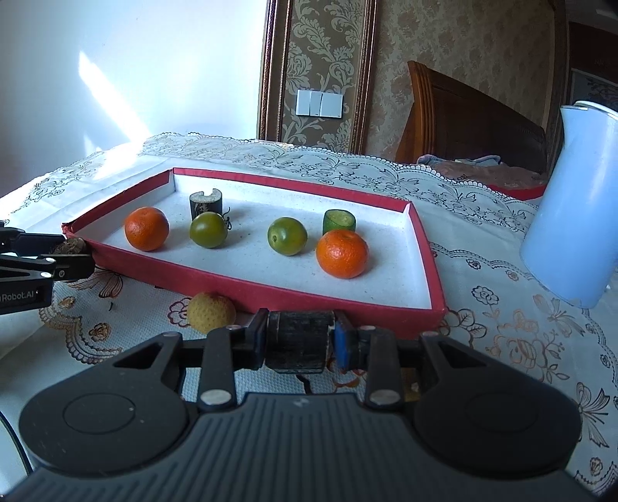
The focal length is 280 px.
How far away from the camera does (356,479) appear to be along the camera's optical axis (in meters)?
0.034

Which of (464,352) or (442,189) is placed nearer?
(464,352)

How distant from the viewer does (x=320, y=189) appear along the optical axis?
329 millimetres

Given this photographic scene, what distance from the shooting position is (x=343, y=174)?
19.08 inches

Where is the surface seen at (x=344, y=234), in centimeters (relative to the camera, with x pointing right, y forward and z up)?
(3.7, 23.2, 0.8)

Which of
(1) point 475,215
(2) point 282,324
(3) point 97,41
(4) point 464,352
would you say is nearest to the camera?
(4) point 464,352

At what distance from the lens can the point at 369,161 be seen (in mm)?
556

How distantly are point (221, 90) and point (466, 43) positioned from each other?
126.8 cm

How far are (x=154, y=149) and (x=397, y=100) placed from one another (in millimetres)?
973

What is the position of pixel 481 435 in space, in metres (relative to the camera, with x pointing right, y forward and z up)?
(0.035, 0.038, -0.037)

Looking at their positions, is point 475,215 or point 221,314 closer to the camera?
point 221,314

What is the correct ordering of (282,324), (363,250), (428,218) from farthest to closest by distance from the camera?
1. (428,218)
2. (363,250)
3. (282,324)

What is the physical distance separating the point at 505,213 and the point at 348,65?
75.0 centimetres

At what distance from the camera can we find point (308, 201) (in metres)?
0.335

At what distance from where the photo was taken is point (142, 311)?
0.182 metres

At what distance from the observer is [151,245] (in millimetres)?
236

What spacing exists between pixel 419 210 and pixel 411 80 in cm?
94.9

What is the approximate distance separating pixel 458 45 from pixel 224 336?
1616 millimetres

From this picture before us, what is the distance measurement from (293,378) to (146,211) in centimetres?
19.3

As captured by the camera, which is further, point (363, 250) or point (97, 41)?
point (97, 41)

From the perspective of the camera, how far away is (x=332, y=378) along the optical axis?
0.155m

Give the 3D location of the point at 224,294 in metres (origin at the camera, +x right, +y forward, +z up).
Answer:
(-0.049, 0.183, -0.033)

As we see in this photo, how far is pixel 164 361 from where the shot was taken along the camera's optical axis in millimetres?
68
